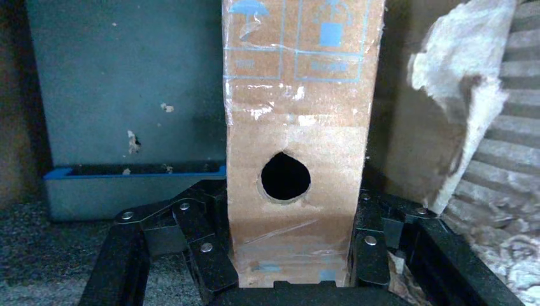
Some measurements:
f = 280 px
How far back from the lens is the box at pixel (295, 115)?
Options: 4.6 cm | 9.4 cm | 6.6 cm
9.4 cm
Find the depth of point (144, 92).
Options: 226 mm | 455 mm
226 mm
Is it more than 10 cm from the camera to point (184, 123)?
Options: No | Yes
Yes
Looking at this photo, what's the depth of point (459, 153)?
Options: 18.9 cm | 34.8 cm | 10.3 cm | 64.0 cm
10.3 cm
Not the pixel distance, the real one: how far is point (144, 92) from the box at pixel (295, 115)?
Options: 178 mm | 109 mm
178 mm
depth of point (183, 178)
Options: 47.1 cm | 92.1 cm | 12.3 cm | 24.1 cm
24.1 cm
